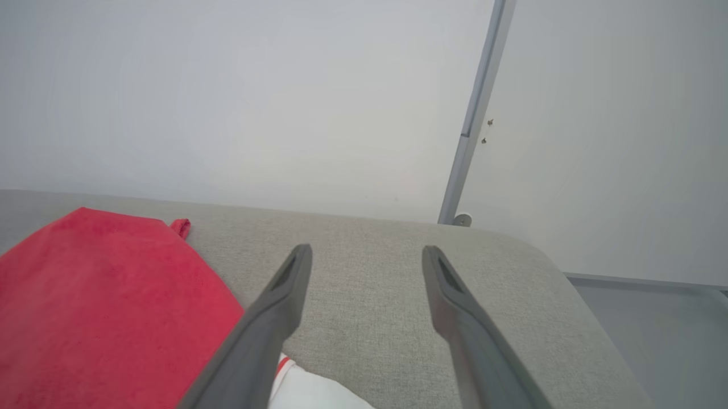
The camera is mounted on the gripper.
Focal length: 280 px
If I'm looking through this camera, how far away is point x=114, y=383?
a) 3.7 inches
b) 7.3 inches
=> b
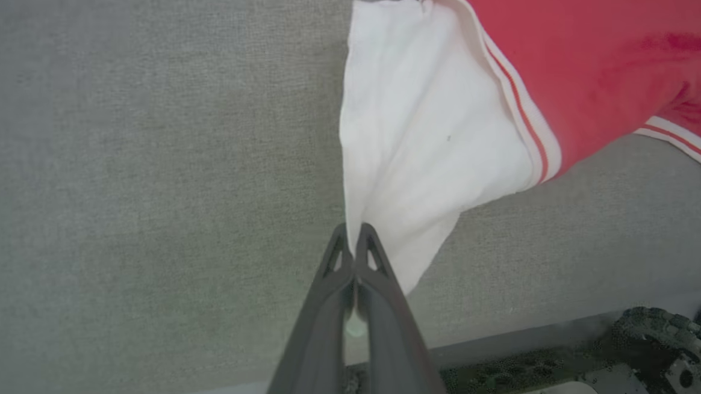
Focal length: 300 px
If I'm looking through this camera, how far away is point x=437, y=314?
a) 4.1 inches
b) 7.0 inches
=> b
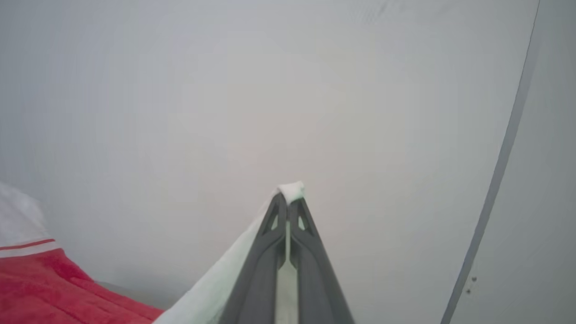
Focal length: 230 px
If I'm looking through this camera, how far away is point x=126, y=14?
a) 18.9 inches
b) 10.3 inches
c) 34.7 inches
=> a
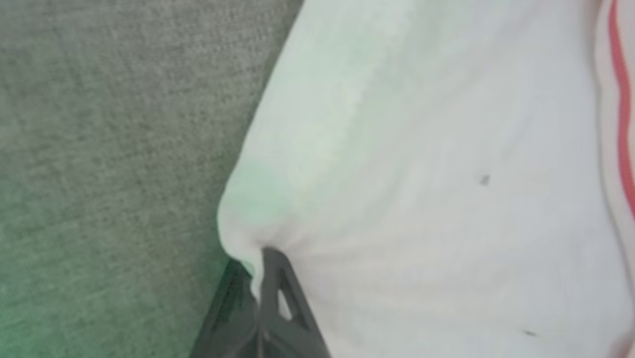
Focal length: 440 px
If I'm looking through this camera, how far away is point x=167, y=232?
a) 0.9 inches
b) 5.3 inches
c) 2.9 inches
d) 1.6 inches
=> c
